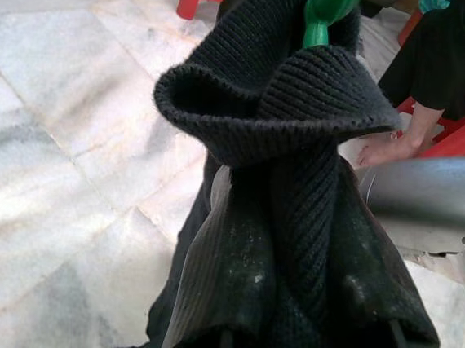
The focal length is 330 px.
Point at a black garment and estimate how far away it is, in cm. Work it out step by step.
Position in the image: (462, 41)
Edge pixels: (447, 8), (447, 107)
Size in the image = 107 - 8 = 99 px
True size ≈ 25.3 cm
Depth = focal length * true size / size in the image = 330 * 25.3 / 99 = 84.3 cm
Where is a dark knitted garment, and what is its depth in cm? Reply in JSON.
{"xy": [291, 266], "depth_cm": 5.7}
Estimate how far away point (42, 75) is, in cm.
89.7
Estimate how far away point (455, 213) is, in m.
0.266
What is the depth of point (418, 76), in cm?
89.8
